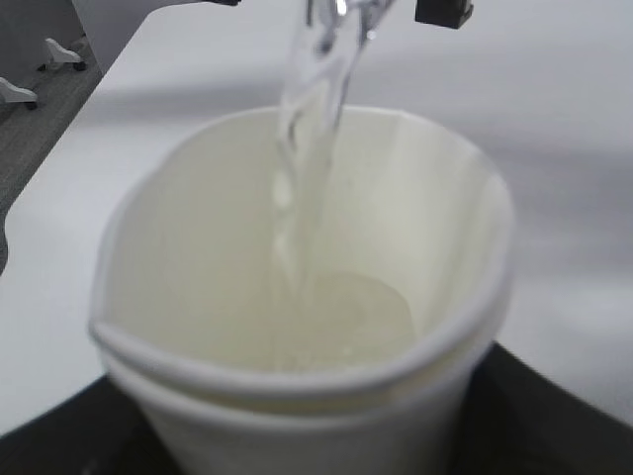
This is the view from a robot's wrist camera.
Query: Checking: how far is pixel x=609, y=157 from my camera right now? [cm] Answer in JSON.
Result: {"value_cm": 31.7}
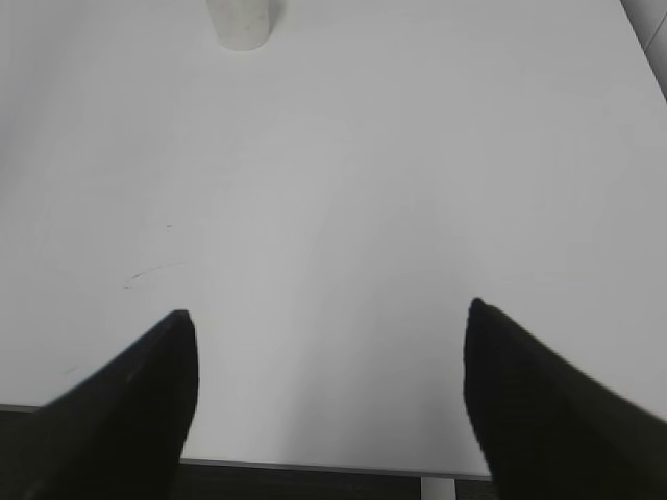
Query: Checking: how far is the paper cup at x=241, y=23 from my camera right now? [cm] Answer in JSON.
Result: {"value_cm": 49.0}
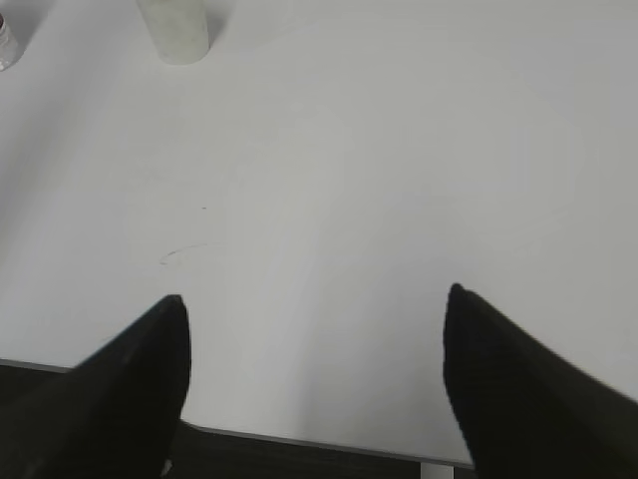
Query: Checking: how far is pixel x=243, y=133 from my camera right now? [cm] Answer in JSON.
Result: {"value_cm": 44.9}
